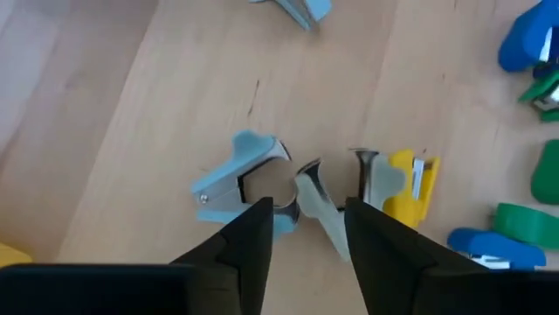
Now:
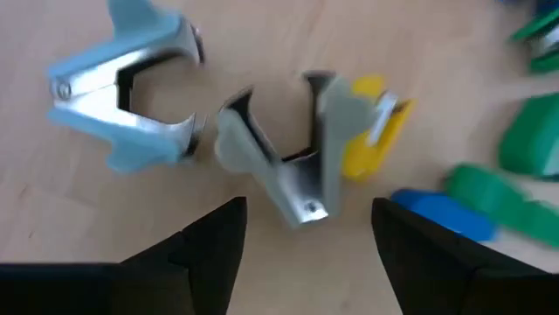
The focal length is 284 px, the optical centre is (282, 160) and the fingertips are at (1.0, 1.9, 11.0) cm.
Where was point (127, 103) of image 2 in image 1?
[244, 197]
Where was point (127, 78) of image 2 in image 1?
[241, 180]
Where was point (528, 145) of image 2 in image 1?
[556, 182]
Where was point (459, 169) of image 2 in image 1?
[500, 206]
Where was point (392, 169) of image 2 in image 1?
[444, 213]
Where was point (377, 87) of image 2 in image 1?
[410, 156]
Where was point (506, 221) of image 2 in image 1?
[553, 249]
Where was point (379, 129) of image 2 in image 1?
[417, 185]
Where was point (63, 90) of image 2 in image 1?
[202, 198]
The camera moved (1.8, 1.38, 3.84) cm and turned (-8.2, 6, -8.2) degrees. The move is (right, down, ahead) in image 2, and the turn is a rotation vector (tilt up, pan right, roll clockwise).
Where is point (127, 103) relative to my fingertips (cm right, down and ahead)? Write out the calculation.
Match in image 1: (244, 197)
Lens distortion: small
With the camera's turn undone = (244, 197) rotated by (8.2, -6, 8.2) degrees = (212, 149)
Disparity in x = 212 - 127 = 85 px
Pixels from centre = 212 - 282 = -70 px
Depth = (focal length × move right - pixels from centre × move ahead) / disparity = (284 × 1.8 - (-70) × 3.84) / 85 = (511.2 - (-268.8)) / 85 = 780 / 85 = 9.2 cm
Right of the camera = (x - centre x) × depth / focal length = (127 - 282) × 9.2 / 284 = -5.0 cm
Down from the camera = (y - centre y) × depth / focal length = (103 - 160) × 9.2 / 284 = -1.8 cm
Offset = (right, down, depth) - fingertips = (-5.0, -1.8, 9.2) - (1.0, 1.9, 11.0) = (-6.0, -3.7, -1.8) cm
Between the fingers? no
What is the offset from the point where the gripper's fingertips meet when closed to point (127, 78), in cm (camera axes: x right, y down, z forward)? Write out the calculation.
Match in image 1: (241, 180)
Lens distortion: small
With the camera's turn undone = (241, 180) rotated by (8.2, -6, 8.2) degrees = (210, 131)
Disparity in x = 210 - 127 = 83 px
Pixels from centre = 210 - 282 = -72 px
Depth = (focal length × move right - pixels from centre × move ahead) / disparity = (284 × 1.8 - (-72) × 3.84) / 83 = (511.2 - (-276.48)) / 83 = 787.68 / 83 = 9.5 cm
Right of the camera = (x - centre x) × depth / focal length = (127 - 282) × 9.5 / 284 = -5.2 cm
Down from the camera = (y - centre y) × depth / focal length = (78 - 160) × 9.5 / 284 = -2.7 cm
Offset = (right, down, depth) - fingertips = (-5.2, -2.7, 9.5) - (1.0, 1.9, 11.0) = (-6.2, -4.6, -1.5) cm
Between the fingers? no
